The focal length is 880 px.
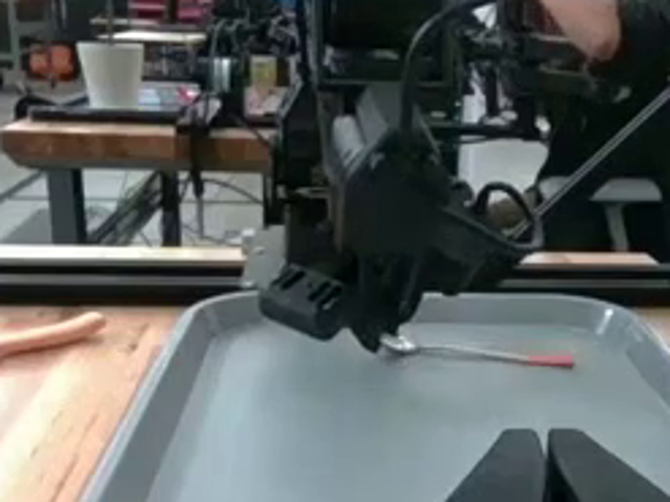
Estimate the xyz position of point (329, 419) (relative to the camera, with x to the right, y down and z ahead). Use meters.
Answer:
(-0.002, 0.106, 0.556)

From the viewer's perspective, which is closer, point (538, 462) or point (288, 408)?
point (538, 462)

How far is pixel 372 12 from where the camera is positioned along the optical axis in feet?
1.596

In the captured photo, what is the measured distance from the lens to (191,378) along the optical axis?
0.607 m

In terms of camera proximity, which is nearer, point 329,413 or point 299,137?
point 329,413

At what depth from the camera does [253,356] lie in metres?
0.656

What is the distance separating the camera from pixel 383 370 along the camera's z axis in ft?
2.057

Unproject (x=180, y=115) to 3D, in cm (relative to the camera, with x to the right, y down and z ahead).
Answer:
(-31.1, -27.9, 192.4)

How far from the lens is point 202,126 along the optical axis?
6.075 feet

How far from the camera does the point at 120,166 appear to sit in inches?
72.25

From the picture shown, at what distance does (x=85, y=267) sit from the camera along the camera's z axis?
32.20 inches

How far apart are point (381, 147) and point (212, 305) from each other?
0.953ft

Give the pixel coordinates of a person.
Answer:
(641, 25)

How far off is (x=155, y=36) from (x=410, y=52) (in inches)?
72.34

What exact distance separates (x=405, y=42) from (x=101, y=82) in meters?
1.705

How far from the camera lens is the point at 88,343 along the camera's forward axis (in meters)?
0.686

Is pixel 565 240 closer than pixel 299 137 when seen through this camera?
No

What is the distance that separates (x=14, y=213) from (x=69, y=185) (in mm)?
2643
